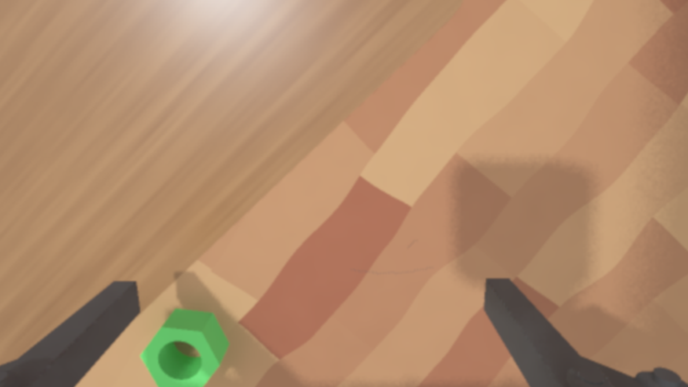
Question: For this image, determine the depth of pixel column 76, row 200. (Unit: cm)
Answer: 15.9 cm

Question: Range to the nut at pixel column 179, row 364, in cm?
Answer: 16.9 cm

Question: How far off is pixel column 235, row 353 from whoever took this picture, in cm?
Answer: 17.4 cm

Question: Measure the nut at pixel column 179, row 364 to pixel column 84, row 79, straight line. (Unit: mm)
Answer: 112 mm

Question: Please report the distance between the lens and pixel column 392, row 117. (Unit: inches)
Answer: 5.9 in

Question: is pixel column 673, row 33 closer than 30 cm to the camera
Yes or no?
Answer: yes

